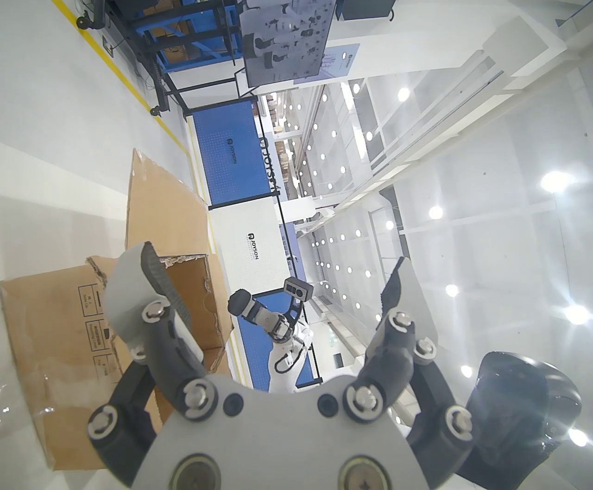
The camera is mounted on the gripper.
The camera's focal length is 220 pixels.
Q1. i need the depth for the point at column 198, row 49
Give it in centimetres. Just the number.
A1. 220.9

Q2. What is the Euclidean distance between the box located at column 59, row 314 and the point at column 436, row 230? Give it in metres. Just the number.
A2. 5.614

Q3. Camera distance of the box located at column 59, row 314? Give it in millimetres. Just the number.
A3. 222

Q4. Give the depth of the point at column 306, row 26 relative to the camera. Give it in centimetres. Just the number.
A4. 177.6

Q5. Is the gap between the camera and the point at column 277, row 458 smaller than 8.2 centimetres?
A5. yep

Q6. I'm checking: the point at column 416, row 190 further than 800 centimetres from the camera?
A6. nope

